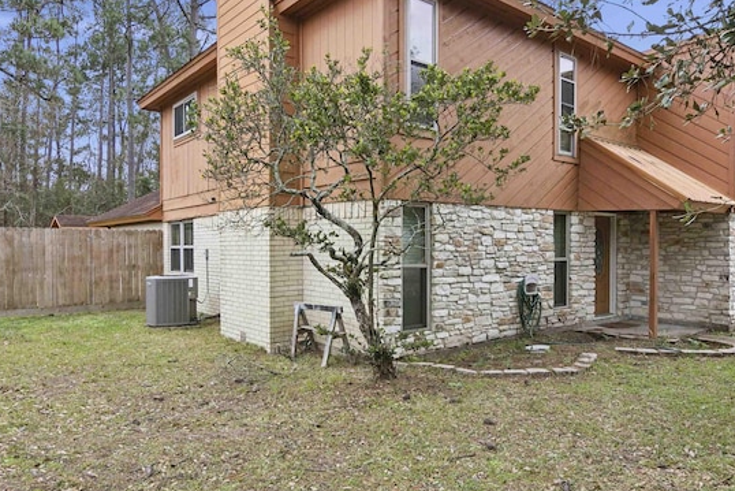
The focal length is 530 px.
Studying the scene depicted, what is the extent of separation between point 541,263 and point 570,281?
875mm

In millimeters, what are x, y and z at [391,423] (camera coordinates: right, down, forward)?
(200, 1465, 4356)

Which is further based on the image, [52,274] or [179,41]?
[179,41]

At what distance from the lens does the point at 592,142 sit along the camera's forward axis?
28.5ft

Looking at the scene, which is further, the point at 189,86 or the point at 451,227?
the point at 189,86

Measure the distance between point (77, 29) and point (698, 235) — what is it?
22.7 meters

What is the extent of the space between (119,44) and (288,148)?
19.7 meters

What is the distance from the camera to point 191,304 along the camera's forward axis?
32.9 feet

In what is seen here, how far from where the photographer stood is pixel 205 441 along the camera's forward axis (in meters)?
4.12

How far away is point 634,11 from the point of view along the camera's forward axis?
103 inches

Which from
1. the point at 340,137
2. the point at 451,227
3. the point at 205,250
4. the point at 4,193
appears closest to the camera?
the point at 340,137

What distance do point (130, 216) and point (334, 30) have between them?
351 inches

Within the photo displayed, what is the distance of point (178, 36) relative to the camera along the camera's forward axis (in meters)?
20.2

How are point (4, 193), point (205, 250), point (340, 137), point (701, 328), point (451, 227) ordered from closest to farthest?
point (340, 137)
point (451, 227)
point (701, 328)
point (205, 250)
point (4, 193)

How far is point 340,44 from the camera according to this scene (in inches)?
270

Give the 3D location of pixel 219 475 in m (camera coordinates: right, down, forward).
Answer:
(-0.97, 1.51, 3.50)

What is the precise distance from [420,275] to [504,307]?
5.65 ft

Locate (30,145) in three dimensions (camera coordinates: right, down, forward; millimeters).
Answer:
(-13752, -4079, 21838)

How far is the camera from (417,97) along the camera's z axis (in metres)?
4.76

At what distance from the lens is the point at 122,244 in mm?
12192

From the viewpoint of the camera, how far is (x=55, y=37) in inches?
610

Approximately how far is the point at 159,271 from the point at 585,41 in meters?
10.3

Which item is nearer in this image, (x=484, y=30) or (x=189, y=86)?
(x=484, y=30)
